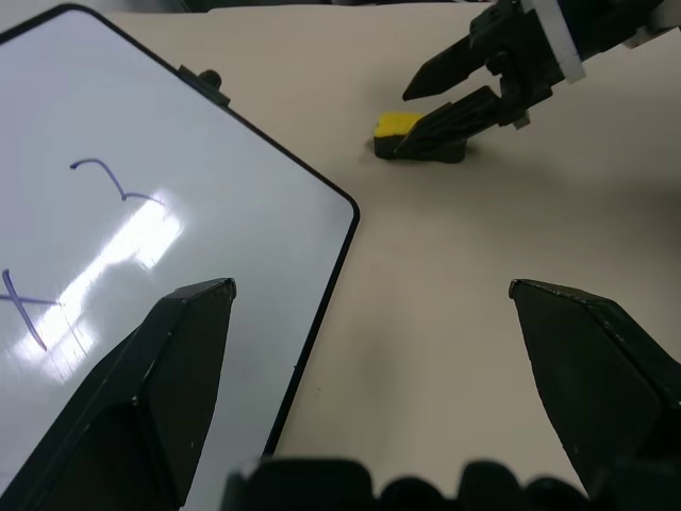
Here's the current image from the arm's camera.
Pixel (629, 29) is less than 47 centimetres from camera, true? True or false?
true

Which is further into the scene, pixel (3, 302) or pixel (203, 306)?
pixel (3, 302)

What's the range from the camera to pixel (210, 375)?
about 8 centimetres

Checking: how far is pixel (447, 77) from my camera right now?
about 29 centimetres

